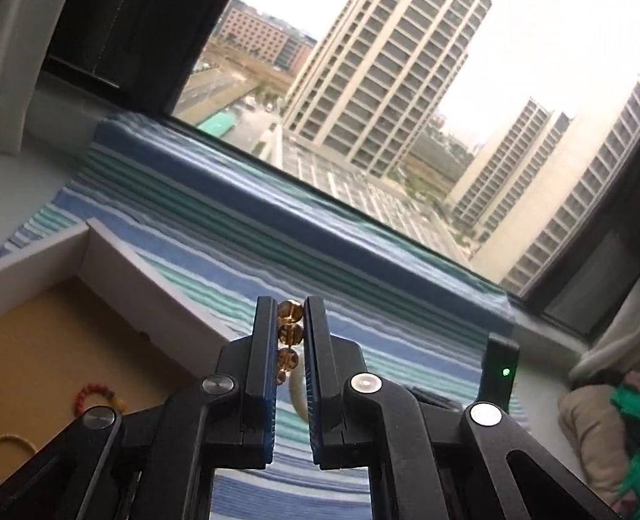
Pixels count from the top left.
Is the white box near (140, 274) more distant from the camera than 70 centimeters? (yes/no)
Not visible? Then just say "N/A". no
nearer the camera? the tape measure near (460, 355) or the spot at pixel (601, 119)
Not visible? Then just say "N/A". N/A
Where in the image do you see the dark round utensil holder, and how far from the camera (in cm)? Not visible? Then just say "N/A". N/A
